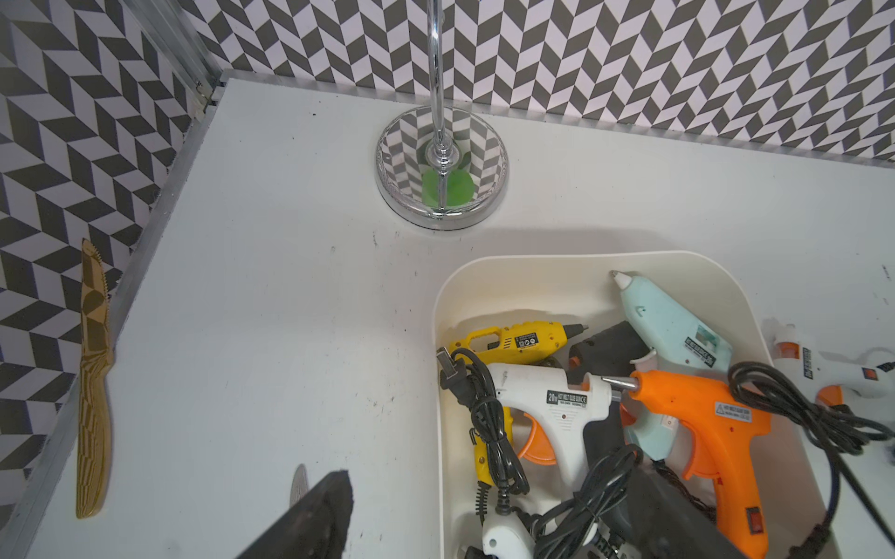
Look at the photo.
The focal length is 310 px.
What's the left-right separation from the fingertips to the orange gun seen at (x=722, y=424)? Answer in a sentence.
Measured left/right from the fingertips, the orange gun seen at (x=722, y=424) sits 7.4 inches to the right.
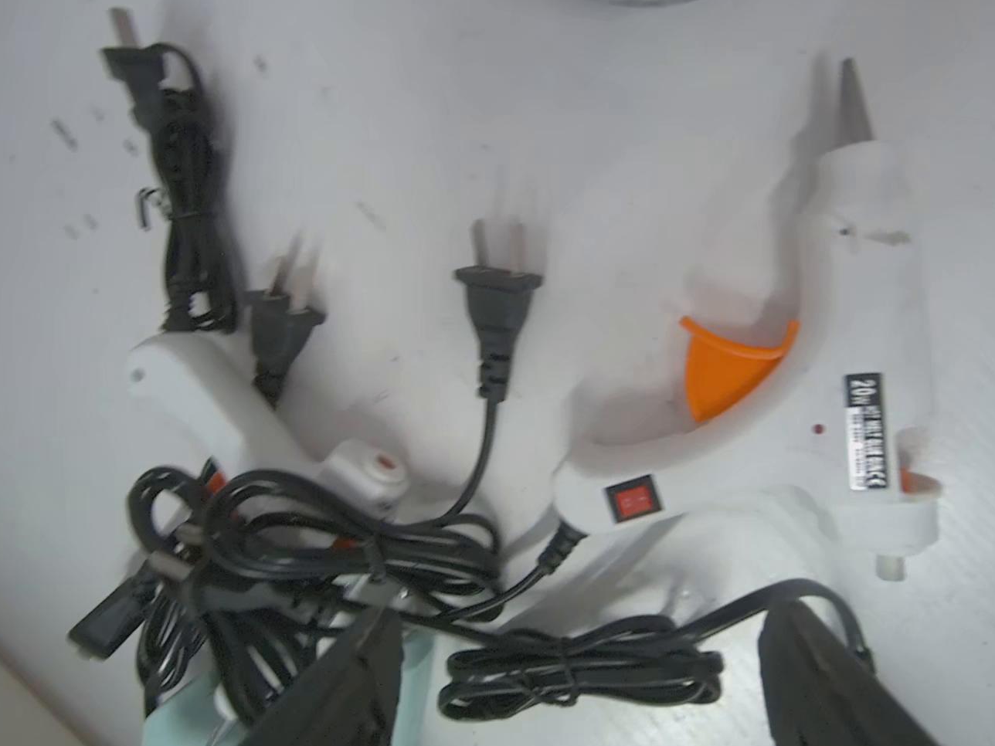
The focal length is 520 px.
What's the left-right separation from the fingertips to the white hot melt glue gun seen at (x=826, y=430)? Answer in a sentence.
Measured left/right from the fingertips, the white hot melt glue gun seen at (x=826, y=430) sits 3.0 inches to the right.
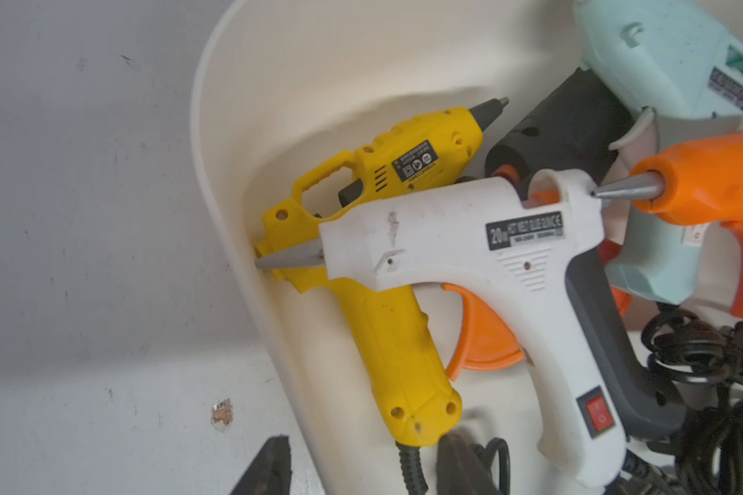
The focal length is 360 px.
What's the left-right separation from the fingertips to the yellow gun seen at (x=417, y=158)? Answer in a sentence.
Measured left/right from the fingertips, the yellow gun seen at (x=417, y=158) sits 1.4 inches to the right.
